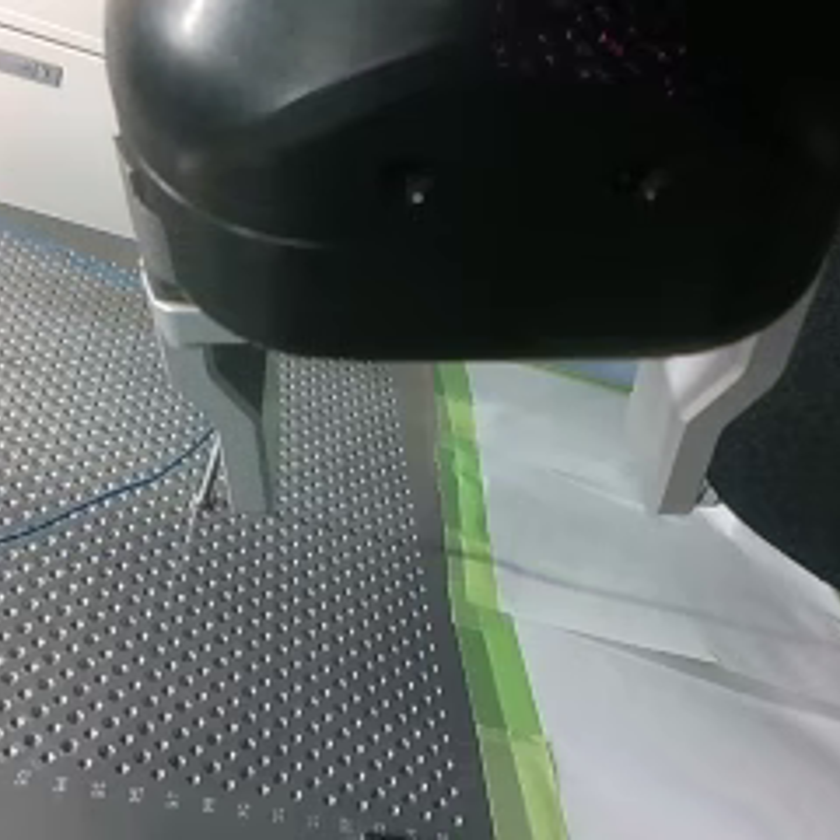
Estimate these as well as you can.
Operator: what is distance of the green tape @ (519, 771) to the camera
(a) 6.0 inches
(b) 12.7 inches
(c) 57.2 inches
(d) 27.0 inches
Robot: d
